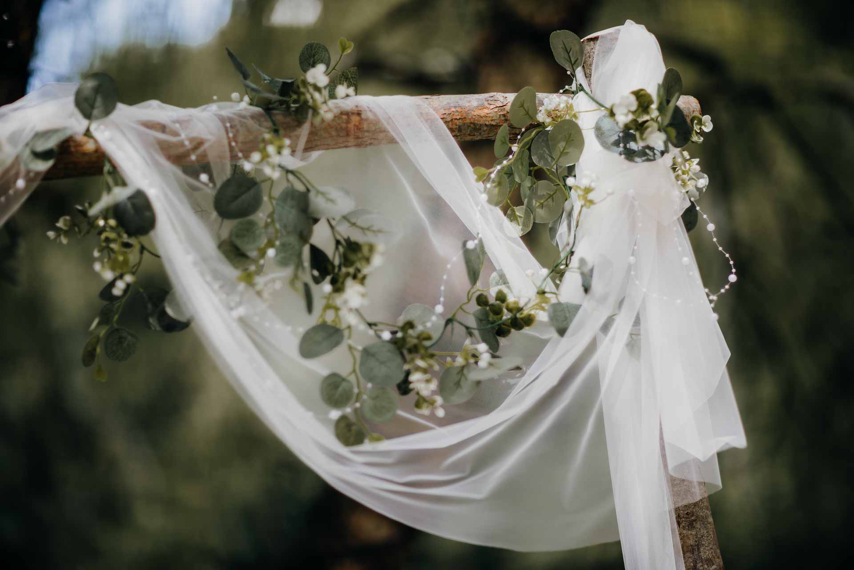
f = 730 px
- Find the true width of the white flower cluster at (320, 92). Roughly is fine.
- Roughly 41 mm
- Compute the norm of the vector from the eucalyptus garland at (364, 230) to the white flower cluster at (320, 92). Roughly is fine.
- Roughly 167 mm
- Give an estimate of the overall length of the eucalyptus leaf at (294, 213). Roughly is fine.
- Roughly 60 mm
